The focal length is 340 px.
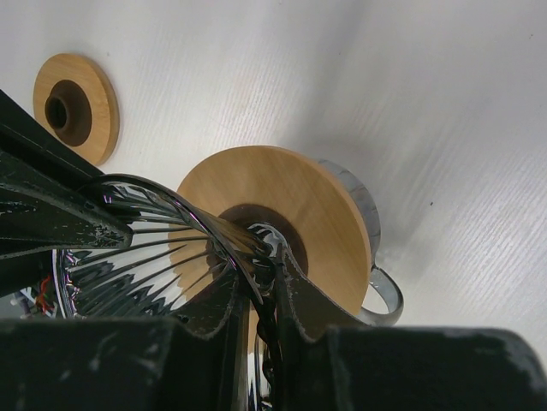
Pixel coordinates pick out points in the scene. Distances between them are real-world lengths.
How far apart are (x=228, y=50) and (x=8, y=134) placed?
0.212m

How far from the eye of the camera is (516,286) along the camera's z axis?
0.734ft

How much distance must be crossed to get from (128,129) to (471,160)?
0.306m

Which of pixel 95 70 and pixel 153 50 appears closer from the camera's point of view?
pixel 153 50

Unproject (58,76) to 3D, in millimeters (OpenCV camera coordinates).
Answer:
(-226, -136, 351)

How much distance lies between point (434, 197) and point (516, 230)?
0.054 metres

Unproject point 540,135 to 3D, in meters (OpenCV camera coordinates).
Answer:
(0.163, -0.042, 0.202)

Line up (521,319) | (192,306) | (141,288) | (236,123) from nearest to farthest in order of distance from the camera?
(192,306) → (141,288) → (521,319) → (236,123)

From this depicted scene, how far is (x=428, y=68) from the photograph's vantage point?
0.219 metres

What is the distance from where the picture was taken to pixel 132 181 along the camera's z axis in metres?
0.111

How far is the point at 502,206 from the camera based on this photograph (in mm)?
218

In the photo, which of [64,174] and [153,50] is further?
[153,50]

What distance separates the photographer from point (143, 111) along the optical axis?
32.7 cm

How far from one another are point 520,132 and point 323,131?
12.7cm

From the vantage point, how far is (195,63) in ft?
0.956

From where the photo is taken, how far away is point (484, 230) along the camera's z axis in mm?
225

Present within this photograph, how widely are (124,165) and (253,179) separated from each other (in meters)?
0.235

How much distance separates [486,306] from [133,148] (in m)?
0.340

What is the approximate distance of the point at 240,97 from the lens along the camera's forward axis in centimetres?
28.0

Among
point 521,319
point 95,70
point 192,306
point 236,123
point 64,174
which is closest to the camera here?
point 192,306

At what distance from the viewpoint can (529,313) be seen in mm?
224

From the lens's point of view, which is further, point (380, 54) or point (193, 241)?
point (380, 54)

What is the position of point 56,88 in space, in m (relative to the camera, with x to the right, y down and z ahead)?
(-0.232, -0.124, 0.355)
